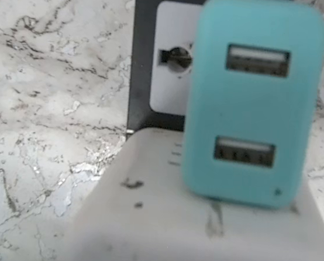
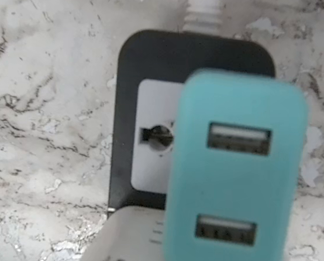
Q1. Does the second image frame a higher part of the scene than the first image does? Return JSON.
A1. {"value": "yes"}

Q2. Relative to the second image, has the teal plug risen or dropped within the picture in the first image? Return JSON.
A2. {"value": "risen"}

